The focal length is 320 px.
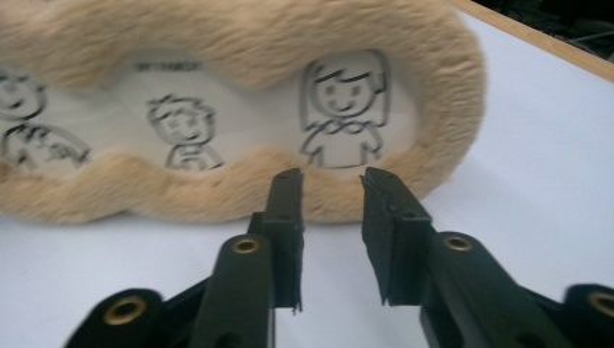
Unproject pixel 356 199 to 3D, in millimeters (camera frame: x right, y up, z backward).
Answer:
(29, -15, -180)

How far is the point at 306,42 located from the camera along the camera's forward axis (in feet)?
0.416

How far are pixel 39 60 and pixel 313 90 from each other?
11.7cm

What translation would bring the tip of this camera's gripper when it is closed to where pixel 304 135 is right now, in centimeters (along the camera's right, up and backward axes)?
(-1.0, 2.6, -5.2)

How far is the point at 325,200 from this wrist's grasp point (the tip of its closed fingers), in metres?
0.066

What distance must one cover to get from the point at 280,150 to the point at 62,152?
11.7 cm

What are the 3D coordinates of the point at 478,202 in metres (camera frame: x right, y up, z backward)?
(0.117, -0.019, -0.212)

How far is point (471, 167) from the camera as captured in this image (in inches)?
9.02

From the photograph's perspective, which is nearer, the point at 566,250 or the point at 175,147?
the point at 175,147

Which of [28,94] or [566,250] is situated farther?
[566,250]

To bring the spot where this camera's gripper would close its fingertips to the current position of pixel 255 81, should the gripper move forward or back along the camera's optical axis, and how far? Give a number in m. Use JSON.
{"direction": "forward", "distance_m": 0.025}

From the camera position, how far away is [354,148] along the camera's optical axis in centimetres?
16.9

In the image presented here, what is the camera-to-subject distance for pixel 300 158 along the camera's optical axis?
172 mm

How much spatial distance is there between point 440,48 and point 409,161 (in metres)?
0.059

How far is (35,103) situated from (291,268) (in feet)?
0.522

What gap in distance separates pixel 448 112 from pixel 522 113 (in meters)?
0.163

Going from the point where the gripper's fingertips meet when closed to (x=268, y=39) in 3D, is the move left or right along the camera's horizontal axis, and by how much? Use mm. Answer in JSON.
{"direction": "left", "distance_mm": 24}

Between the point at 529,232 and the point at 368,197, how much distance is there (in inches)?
6.57

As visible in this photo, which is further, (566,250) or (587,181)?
(587,181)

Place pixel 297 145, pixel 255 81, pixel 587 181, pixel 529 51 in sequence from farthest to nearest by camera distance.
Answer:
pixel 529 51 > pixel 587 181 > pixel 297 145 > pixel 255 81

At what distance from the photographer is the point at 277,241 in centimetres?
7.5

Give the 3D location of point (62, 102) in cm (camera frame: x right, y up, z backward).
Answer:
(-11.8, 3.4, -15.1)

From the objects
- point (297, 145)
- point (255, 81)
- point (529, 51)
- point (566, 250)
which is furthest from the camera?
point (529, 51)

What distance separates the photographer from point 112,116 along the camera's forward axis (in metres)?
0.157

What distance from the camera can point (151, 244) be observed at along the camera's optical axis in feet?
0.617

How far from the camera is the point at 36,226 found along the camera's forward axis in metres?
0.191

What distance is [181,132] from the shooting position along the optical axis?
0.164 m
